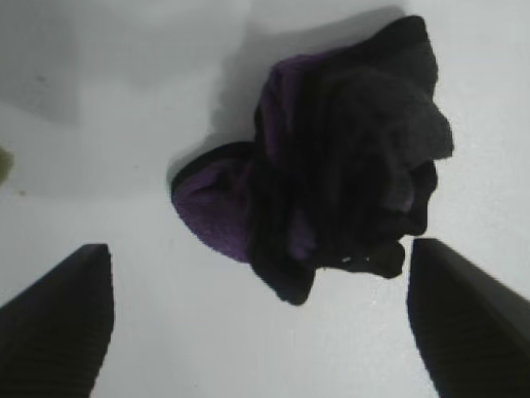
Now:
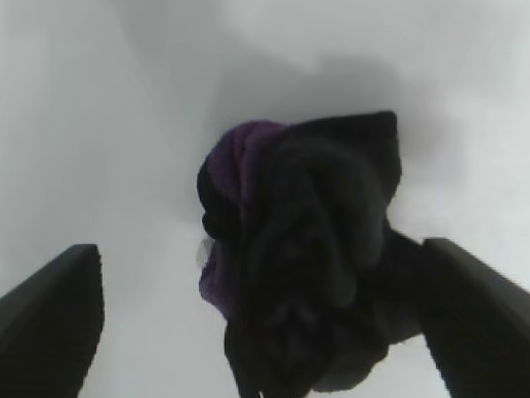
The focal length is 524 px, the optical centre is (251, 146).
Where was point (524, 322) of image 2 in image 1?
on the gripper
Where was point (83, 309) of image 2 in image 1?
on the gripper
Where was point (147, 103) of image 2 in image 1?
out of view
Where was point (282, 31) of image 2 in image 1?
out of view
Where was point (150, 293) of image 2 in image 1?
out of view
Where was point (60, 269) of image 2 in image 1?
on the gripper
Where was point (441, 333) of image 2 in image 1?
on the gripper
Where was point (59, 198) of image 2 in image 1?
out of view
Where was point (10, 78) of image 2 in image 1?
out of view
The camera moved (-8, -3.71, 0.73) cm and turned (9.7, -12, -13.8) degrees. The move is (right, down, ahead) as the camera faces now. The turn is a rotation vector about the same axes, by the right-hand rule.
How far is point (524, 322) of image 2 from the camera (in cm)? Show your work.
Same point in image 1: it moves with the camera, so can't triangulate
Depth: about 8.3 cm
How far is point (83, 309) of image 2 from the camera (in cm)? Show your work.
Same point in image 1: it moves with the camera, so can't triangulate
Depth: about 10.9 cm
